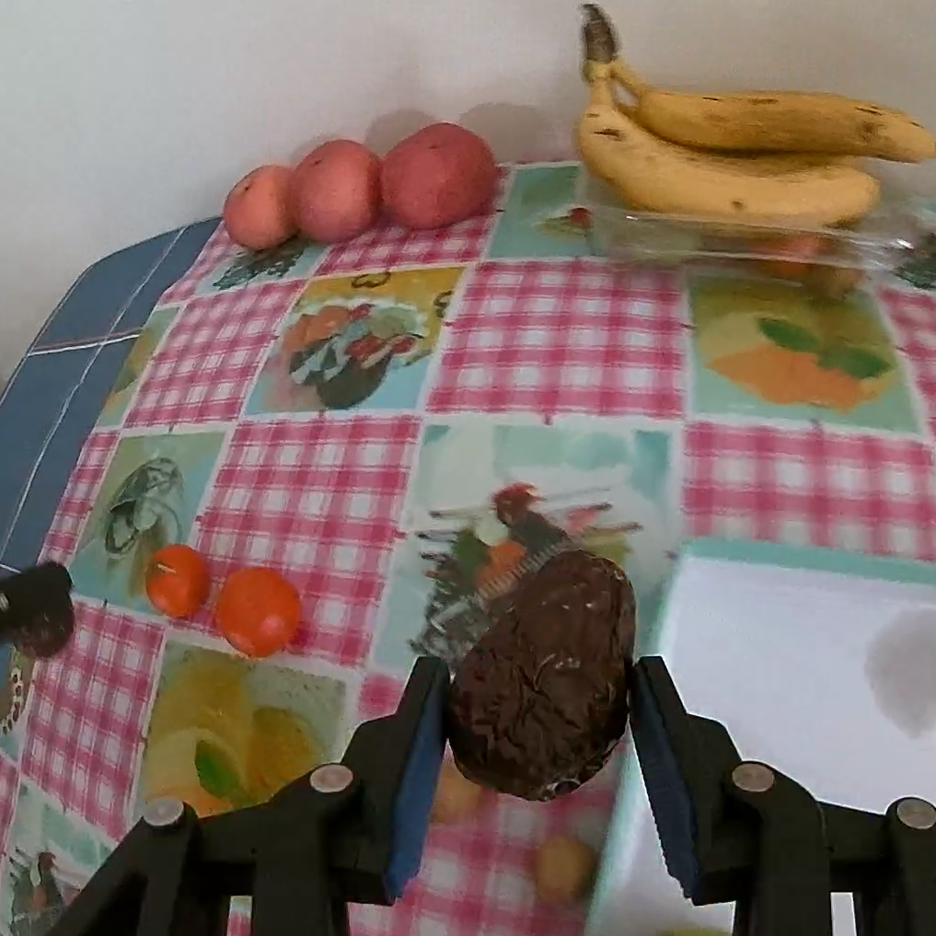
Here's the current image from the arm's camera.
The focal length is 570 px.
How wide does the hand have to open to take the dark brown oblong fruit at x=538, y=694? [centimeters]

Somewhere near 3.3 cm.

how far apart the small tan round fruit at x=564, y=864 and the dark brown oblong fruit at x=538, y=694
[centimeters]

My estimate is 9.6 cm.

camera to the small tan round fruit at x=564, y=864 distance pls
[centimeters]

Close to 16.2 cm.

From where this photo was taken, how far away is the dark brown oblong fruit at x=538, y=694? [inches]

I'd say 4.2 in.

